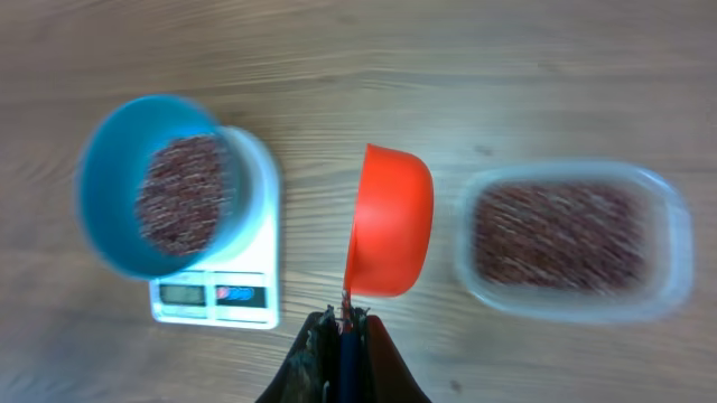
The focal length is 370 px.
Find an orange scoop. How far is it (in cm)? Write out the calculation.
Pixel: (394, 199)
Edge pixels: (380, 296), (403, 152)
Size in pixels = √((403 - 380)² + (296 - 152)²) = 146 px
Actual size ≈ 5.3 cm
Distance = focal length · actual size / size in pixels = 370 · 5.3 / 146 = 13.4 cm
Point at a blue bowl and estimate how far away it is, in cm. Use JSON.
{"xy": [158, 119], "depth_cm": 36.6}
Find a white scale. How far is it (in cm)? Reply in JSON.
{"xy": [222, 292], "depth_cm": 39.7}
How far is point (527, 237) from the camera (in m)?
0.32
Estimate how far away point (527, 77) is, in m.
0.36
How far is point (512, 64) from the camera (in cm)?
36.1
